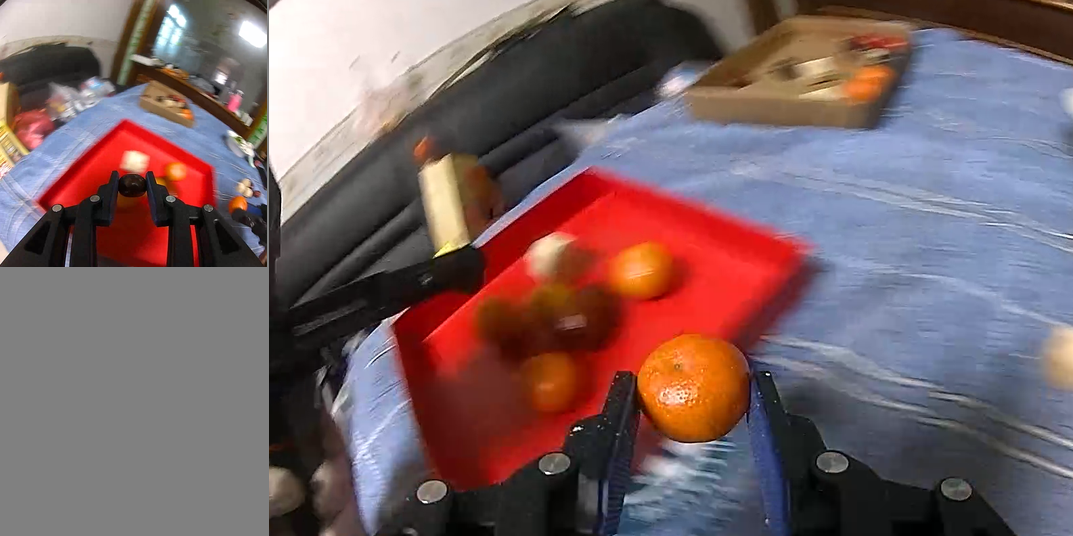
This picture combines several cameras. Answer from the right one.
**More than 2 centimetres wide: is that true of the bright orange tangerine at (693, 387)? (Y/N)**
Y

